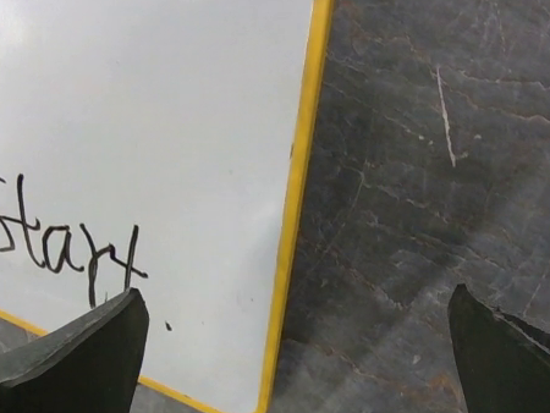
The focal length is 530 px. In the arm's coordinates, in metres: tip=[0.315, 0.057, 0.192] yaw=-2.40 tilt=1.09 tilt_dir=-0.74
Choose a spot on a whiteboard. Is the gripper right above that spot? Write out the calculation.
Whiteboard: at (53, 99)
Where the gripper would land: (350, 325)
Error right in the image ~ -0.122 m
Error up in the image ~ 0.097 m
Image right, in the arm's axes = (cos(yaw), sin(yaw)) = (cos(-2.40), sin(-2.40)) = (-0.737, -0.675)
Image up, in the arm's axes = (-sin(yaw), cos(yaw)) = (0.675, -0.737)
Move = error right * image right + error up * image up = -0.122 * (-0.737, -0.675) + 0.097 * (0.675, -0.737) = (0.155, 0.011) m
Goal = tip + move = (0.315, 0.057) + (0.155, 0.011) = (0.470, 0.068) m
Distance to move = sqrt(0.155**2 + 0.011**2) = 0.155 m
Lined up (within 0.02 m)? 0.155 >= 0.02, so no
